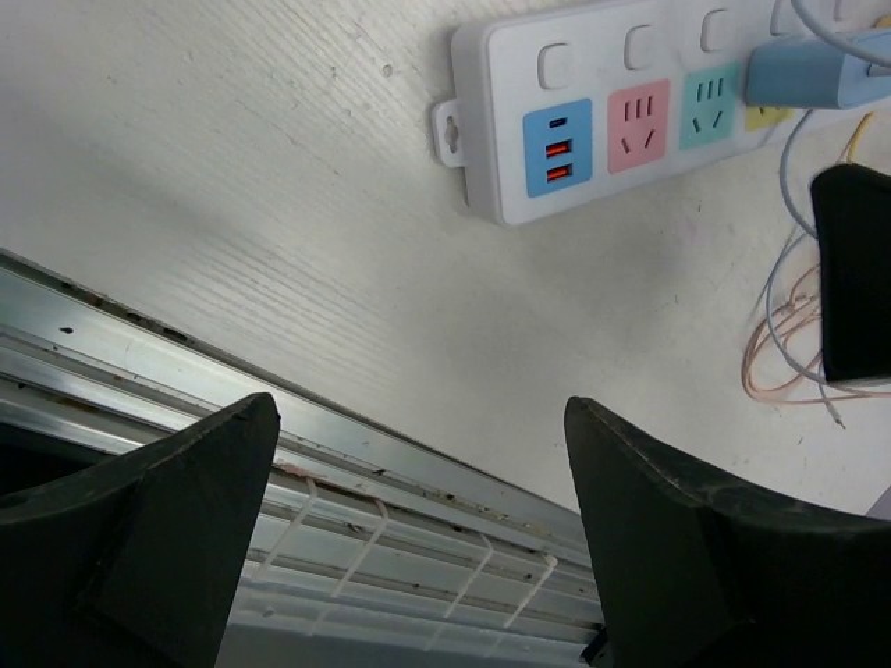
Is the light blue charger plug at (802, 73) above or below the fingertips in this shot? above
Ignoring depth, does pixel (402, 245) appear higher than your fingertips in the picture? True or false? true
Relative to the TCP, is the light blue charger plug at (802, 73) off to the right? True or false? true
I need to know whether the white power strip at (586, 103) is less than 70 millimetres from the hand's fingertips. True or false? false
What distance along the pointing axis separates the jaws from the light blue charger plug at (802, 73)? 14.9 centimetres
